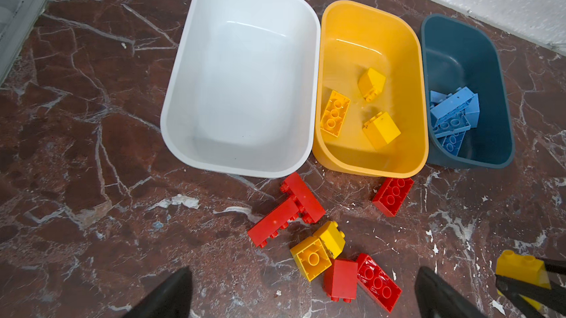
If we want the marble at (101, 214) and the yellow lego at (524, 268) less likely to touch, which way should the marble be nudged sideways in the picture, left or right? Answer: left
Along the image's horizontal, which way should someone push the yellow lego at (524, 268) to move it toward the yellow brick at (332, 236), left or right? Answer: left
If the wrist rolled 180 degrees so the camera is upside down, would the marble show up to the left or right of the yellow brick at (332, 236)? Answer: right
